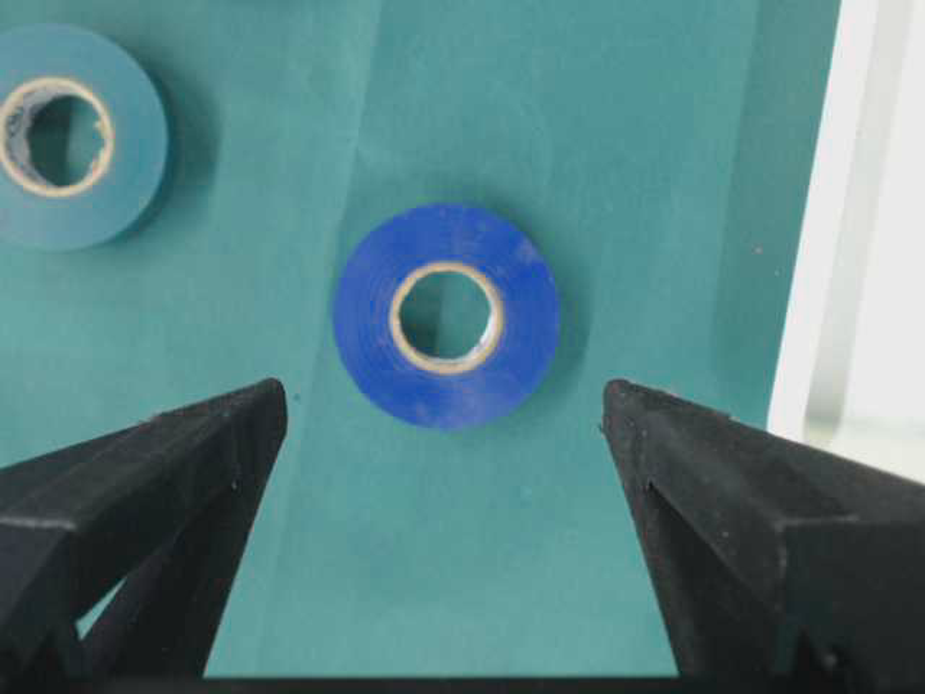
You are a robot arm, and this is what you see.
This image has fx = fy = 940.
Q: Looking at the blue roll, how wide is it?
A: 7.1 cm
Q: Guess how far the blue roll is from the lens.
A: 31.2 cm
